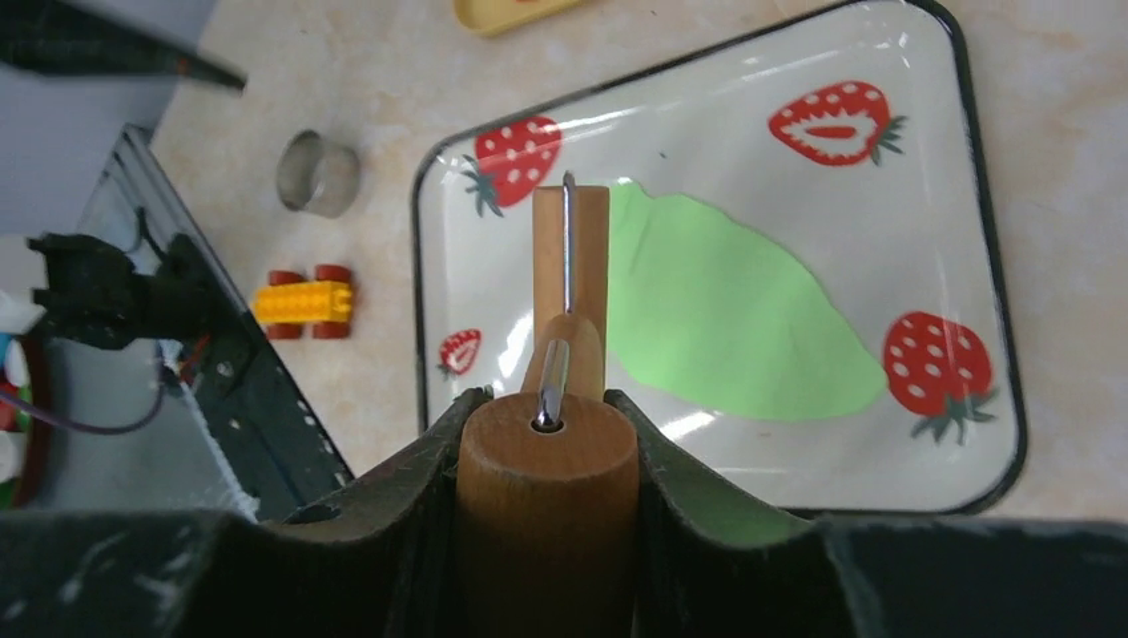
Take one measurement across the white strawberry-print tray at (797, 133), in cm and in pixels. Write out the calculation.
Physical size ~ 36.4 cm
Opposite edges: (419, 273), (997, 253)
Size in pixels = sqrt((997 - 419)**2 + (273 - 253)**2) = 578 px
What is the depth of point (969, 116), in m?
0.282
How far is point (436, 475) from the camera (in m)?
0.089
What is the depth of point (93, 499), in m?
0.673
